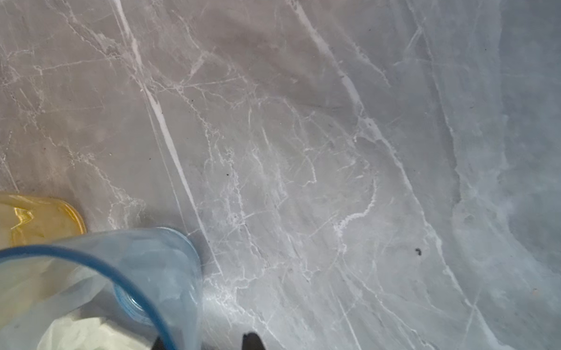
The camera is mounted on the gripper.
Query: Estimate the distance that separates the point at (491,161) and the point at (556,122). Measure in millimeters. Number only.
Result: 45
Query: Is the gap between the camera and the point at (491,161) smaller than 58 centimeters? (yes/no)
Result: yes
